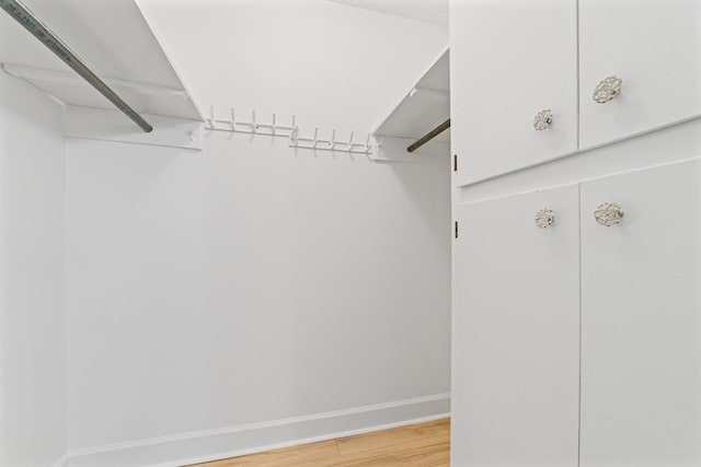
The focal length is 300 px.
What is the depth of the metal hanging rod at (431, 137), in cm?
167.6
